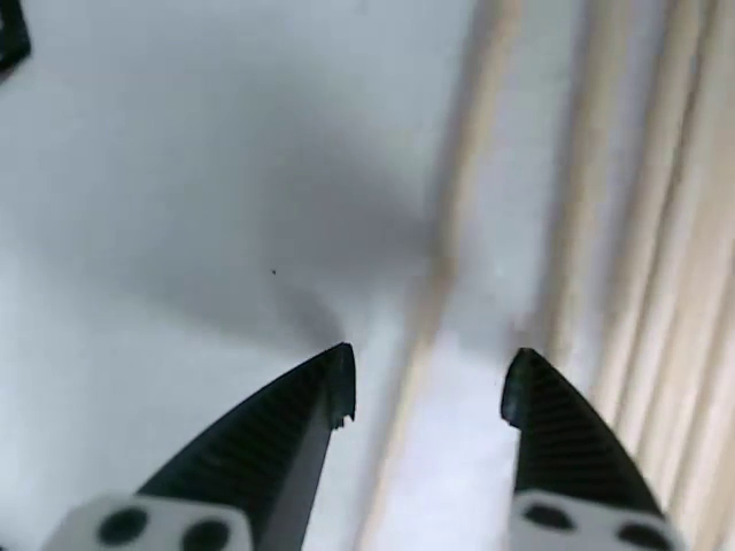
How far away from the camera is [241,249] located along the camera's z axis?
0.429 feet

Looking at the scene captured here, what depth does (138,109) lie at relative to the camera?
0.386 feet

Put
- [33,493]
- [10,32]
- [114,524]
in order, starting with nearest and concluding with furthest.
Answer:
[114,524], [10,32], [33,493]

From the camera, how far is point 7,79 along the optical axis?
114 millimetres

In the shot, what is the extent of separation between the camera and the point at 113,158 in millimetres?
121

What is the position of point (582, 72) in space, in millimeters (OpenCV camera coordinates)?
(46, -46, 118)

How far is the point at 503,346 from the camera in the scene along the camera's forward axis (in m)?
0.144

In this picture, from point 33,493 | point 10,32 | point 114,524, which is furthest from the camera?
point 33,493

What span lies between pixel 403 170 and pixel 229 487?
0.079 m

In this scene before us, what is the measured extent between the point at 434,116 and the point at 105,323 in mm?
100

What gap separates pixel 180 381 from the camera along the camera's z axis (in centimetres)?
14.4

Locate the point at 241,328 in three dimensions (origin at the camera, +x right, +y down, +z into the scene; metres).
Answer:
(-0.037, 0.014, 0.139)

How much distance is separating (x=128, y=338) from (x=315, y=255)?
56 mm

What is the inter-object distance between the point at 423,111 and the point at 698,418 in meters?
0.119

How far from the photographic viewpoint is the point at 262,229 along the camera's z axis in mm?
129

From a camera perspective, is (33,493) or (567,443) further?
(33,493)

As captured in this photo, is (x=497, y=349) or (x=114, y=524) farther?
(x=497, y=349)

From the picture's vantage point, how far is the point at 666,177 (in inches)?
5.00

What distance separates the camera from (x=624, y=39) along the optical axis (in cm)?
11.5

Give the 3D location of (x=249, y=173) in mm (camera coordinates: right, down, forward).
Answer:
(-31, -24, 124)

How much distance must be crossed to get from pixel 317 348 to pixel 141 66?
8.0 cm

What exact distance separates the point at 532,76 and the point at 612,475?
0.085m
